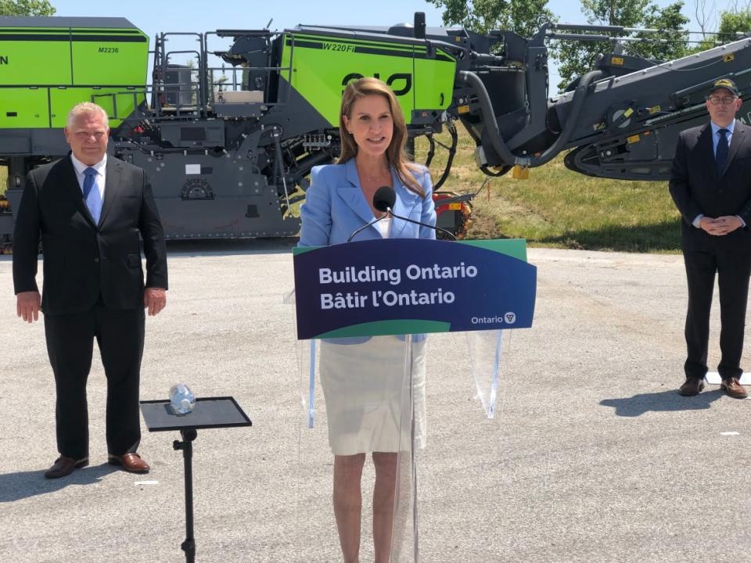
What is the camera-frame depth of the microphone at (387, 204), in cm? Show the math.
Opposite edges: (373, 203), (455, 236)
Actual size across the view ≈ 28.5 cm
Size in pixels = √((455 - 373)² + (236 - 203)²) = 88 px
Focal length ≈ 1000 px
Distance from the camera = focal length · actual size / size in pixels = 1000 · 28.5 / 88 = 323.9 cm
